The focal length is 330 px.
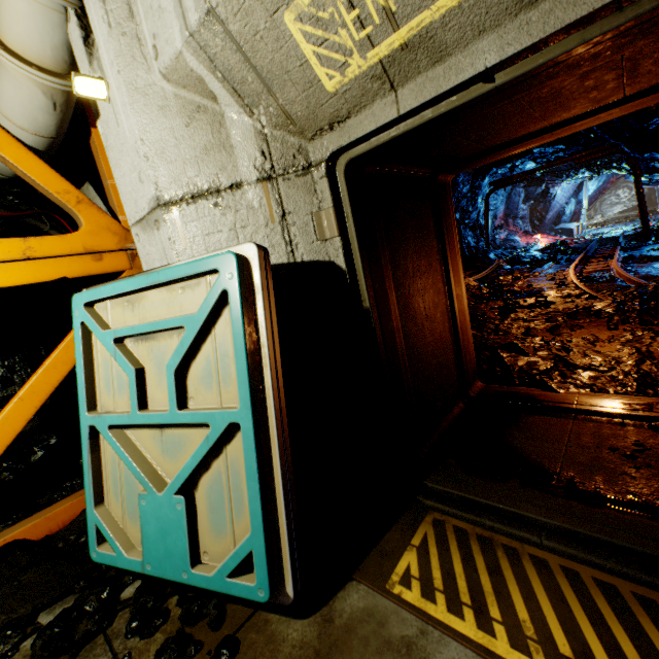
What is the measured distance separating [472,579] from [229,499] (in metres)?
1.40

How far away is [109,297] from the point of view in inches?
88.0

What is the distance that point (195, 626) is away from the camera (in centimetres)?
190

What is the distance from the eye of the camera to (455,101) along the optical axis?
162 cm

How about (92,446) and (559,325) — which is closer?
(92,446)

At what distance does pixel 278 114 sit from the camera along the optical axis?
202 centimetres

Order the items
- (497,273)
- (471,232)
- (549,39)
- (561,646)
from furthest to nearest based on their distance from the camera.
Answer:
(471,232) → (497,273) → (561,646) → (549,39)

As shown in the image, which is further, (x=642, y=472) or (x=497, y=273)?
(x=497, y=273)

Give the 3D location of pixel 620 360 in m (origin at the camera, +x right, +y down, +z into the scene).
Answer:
(3.15, 0.34, 3.57)

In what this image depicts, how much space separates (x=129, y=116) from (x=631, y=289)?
25.4ft

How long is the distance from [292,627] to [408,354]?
192cm

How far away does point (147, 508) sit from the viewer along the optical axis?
6.72 ft

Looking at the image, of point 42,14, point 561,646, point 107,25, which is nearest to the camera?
point 561,646

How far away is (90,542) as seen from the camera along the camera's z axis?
7.47 feet

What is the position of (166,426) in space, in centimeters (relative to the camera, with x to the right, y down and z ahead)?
(-106, 63, 213)

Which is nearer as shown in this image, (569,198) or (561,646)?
(561,646)

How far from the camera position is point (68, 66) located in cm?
256

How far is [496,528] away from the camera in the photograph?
6.62 feet

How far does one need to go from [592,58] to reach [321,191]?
143cm

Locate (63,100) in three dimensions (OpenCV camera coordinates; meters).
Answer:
(-2.20, -1.89, 2.72)

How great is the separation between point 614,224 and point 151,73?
28.9 meters

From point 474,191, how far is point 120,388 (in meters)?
15.4

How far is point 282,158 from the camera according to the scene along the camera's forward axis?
7.05ft
